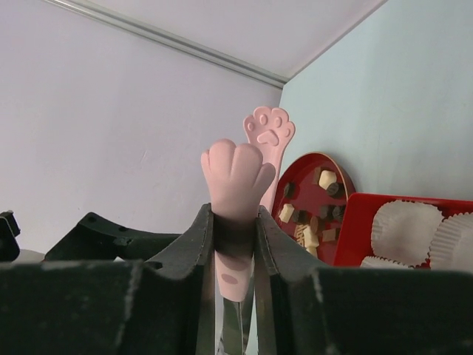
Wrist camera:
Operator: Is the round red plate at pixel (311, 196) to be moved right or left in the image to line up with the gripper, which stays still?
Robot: left
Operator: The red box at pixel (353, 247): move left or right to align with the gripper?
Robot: left
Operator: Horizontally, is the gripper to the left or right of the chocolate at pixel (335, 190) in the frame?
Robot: left
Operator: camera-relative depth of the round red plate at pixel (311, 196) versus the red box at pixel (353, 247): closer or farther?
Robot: farther
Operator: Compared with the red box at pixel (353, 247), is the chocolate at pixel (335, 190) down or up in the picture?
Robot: up
